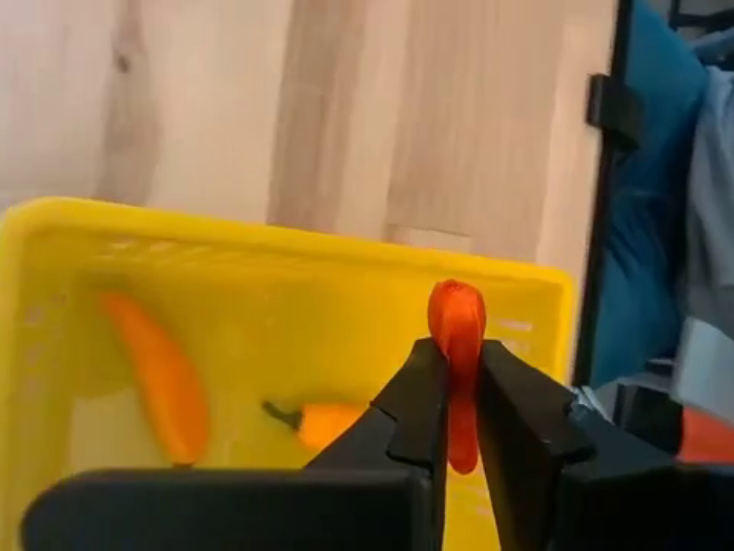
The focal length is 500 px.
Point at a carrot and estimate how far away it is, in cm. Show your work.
Location: (170, 387)
Edges: (133, 300), (199, 460)
Size in the image = sqrt((199 - 133)**2 + (460 - 300)**2) = 173 px
Actual size ~ 5.0 cm
Depth = focal length * actual size / size in the image = 500 * 5.0 / 173 = 14.5 cm
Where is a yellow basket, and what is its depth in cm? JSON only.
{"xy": [289, 306], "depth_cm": 16.4}
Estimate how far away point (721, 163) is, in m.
0.625
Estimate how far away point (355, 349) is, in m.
0.181
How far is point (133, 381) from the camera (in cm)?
13.8
